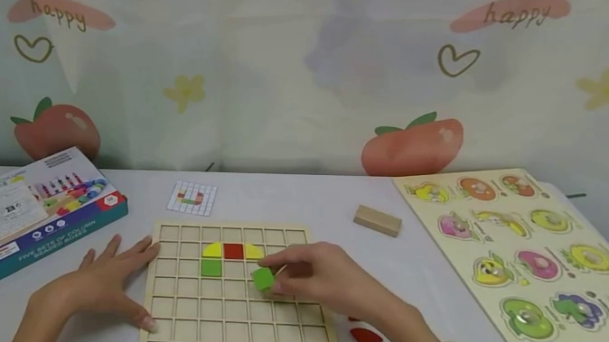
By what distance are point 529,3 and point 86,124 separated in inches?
25.31

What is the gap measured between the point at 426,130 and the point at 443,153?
71 millimetres

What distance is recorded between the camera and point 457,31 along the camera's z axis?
632mm

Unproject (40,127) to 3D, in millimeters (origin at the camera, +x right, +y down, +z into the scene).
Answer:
(-417, -72, 619)

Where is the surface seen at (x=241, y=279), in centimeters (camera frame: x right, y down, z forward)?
(-8.2, 15.5, 58.2)

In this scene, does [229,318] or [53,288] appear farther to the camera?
[229,318]

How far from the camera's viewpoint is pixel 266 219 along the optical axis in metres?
0.662

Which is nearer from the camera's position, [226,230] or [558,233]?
[226,230]

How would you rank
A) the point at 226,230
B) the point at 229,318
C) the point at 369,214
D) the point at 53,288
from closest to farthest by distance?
the point at 53,288 → the point at 229,318 → the point at 226,230 → the point at 369,214

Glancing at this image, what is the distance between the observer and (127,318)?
19.54 inches

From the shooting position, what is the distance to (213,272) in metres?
0.583

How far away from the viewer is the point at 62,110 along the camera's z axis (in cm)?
62.1

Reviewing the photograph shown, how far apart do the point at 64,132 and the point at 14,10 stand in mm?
233

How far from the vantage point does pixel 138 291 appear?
535 mm

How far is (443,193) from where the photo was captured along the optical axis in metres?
0.774

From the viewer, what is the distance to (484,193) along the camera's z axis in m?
0.791

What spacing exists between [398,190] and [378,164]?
0.210ft

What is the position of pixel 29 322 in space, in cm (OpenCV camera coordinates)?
(-25.8, 16.5, 38.3)

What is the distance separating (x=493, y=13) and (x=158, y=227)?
541 mm

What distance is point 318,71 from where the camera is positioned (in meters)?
0.651

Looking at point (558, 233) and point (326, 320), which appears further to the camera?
point (558, 233)

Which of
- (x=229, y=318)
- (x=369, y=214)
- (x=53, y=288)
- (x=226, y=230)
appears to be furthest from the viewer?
(x=369, y=214)

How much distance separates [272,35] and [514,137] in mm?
430
